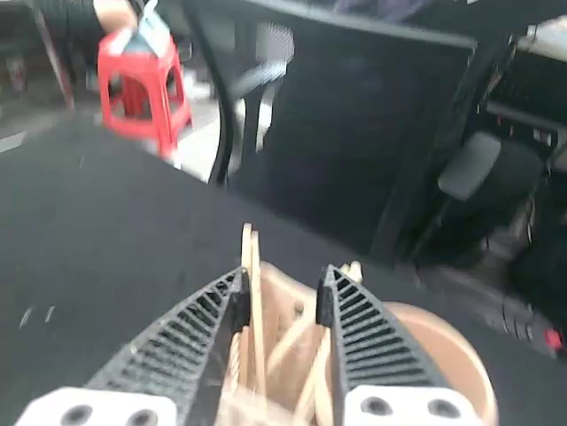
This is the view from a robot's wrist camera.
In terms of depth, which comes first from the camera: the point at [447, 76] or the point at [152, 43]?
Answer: point at [447, 76]
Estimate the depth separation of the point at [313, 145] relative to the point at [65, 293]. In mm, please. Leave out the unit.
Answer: 234
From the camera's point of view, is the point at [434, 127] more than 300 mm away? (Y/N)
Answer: Y
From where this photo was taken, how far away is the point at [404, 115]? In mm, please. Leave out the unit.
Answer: 513
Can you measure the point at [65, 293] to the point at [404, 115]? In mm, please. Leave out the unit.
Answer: 437
